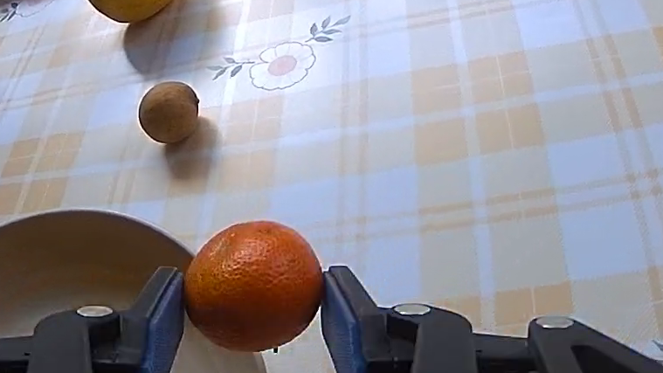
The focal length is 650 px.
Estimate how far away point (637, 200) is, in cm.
19.0
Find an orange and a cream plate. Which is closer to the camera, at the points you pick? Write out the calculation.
Orange: pixel (254, 279), depth ≈ 13.2 cm
Cream plate: pixel (31, 268), depth ≈ 25.6 cm
Compare the depths: 13.2 < 25.6
Closer to the camera: orange
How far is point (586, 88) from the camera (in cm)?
22.6
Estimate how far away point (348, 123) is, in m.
0.263
